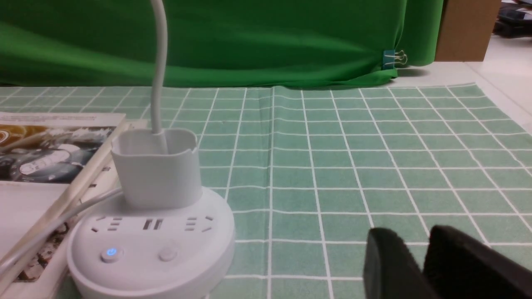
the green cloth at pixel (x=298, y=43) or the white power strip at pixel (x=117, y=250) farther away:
green cloth
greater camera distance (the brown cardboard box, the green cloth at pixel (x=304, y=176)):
brown cardboard box
